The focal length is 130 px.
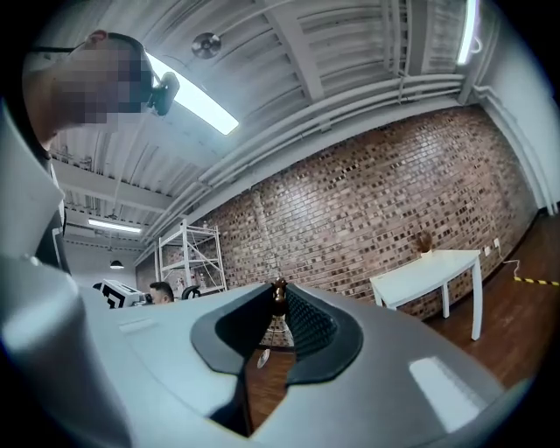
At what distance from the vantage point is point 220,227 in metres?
2.095

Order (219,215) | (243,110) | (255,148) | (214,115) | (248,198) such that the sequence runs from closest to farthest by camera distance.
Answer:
(214,115) < (243,110) < (255,148) < (248,198) < (219,215)

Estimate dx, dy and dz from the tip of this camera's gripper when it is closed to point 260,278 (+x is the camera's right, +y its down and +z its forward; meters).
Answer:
(-0.270, 0.707, 1.514)

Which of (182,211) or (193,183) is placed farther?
(182,211)

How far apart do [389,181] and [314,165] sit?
0.907 metres

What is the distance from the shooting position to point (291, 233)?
61.31 inches

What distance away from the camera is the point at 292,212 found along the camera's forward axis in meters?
1.603

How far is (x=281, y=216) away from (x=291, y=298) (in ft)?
5.134

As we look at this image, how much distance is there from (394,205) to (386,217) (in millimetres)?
162

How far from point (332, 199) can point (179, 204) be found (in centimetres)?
267.8

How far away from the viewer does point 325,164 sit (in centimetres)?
152.7

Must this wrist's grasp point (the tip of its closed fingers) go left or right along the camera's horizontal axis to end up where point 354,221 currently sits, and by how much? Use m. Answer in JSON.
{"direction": "right", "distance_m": 0.773}

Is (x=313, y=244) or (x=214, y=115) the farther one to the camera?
(x=313, y=244)

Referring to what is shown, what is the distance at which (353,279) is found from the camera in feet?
3.886

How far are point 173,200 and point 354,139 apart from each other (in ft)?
11.600

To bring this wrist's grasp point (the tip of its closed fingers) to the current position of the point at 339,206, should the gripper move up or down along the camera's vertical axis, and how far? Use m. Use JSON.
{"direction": "up", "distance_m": 0.198}

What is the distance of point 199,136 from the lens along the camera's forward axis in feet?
4.883

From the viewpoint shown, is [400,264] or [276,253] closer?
[400,264]

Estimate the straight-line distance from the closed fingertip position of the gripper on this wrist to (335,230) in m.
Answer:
1.381

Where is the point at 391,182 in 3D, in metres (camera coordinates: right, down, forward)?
(1.197, -0.411, 1.172)

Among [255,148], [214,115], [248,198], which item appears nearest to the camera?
[214,115]

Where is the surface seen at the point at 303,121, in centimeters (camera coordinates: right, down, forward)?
(27.7, -127.8, 146.7)

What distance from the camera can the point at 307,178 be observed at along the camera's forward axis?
159.8 cm

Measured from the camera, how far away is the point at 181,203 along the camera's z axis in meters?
2.198

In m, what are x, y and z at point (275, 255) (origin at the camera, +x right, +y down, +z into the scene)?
(-0.080, 0.441, 1.592)

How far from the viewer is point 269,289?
0.099 m

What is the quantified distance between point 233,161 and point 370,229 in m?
1.974
